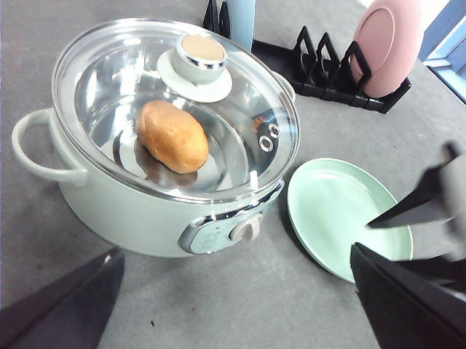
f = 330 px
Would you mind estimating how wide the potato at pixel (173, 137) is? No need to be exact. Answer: roughly 6 centimeters
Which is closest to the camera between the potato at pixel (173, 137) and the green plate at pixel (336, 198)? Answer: the potato
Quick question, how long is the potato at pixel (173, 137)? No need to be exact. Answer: I'd say 9 centimeters.
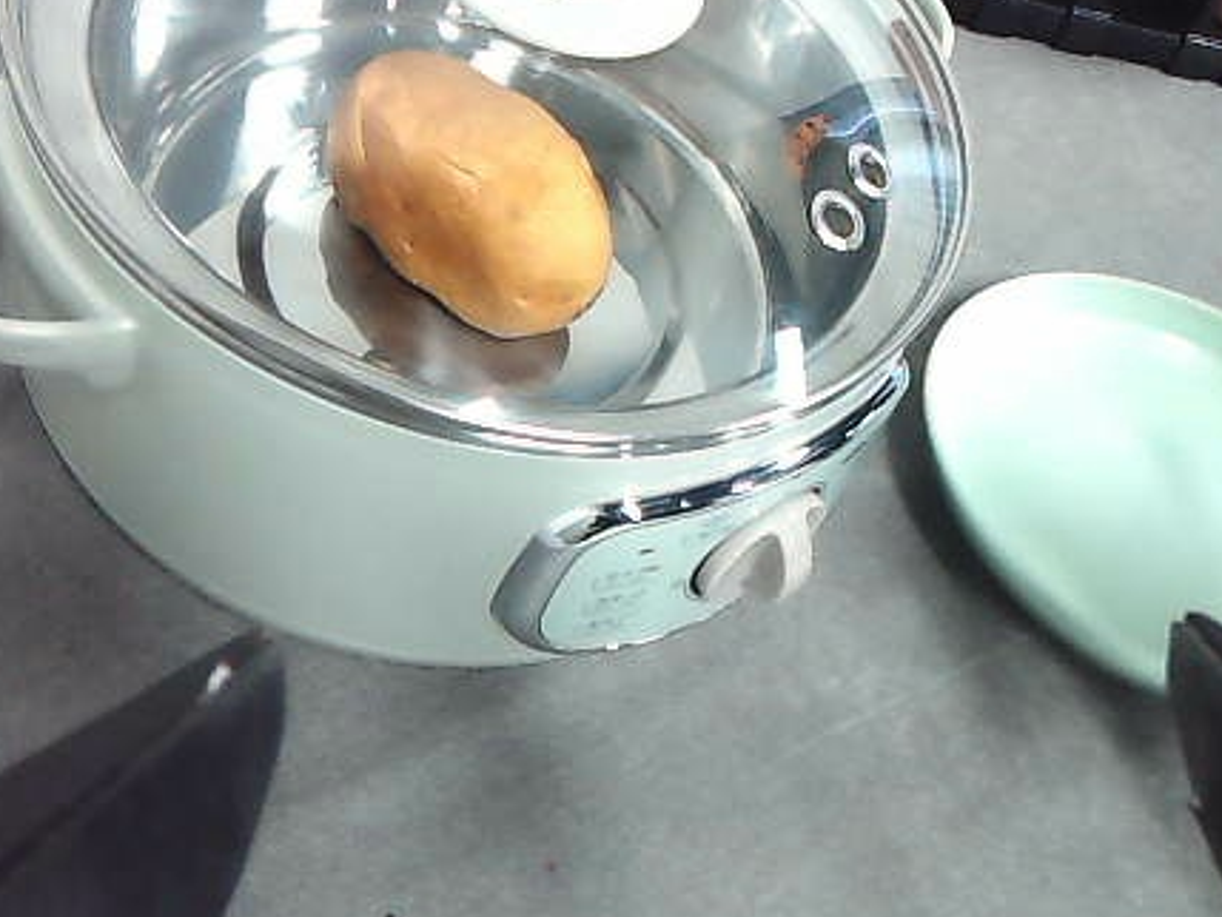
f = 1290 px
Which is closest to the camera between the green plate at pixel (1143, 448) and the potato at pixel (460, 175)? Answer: the potato
